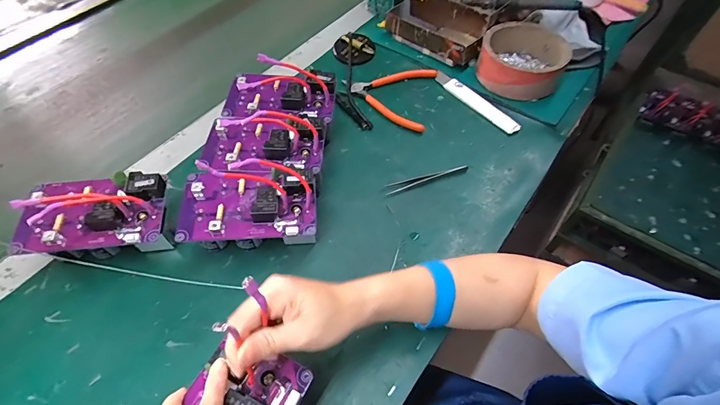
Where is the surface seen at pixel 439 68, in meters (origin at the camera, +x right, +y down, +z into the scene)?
(0.126, -0.211, 0.587)

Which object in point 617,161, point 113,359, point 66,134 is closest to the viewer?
point 113,359

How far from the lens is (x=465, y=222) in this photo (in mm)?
438

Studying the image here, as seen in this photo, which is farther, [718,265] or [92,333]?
[718,265]

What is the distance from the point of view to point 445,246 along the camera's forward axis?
0.425 meters

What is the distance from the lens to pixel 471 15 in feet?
1.817

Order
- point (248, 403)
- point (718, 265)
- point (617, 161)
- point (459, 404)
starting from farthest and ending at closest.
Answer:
point (617, 161) > point (718, 265) > point (459, 404) > point (248, 403)

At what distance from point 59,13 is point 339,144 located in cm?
64.2

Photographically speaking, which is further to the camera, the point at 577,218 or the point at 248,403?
the point at 577,218

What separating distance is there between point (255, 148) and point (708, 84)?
145.9cm

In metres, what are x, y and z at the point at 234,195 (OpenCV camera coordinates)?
(-0.135, -0.008, 0.401)

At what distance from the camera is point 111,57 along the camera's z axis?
630mm

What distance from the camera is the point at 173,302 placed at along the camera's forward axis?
38.4 cm

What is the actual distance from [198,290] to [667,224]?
1.097 metres

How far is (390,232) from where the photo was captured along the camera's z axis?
0.436 metres

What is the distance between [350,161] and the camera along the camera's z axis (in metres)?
0.489

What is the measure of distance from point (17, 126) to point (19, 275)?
263 millimetres

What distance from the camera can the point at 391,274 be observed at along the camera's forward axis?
12.72 inches

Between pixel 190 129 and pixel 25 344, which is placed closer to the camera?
pixel 25 344

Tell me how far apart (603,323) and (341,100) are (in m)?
0.424

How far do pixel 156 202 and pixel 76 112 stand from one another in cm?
31.0

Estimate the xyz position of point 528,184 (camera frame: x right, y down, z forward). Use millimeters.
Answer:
(214, -23, 472)

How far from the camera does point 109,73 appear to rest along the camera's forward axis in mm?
606
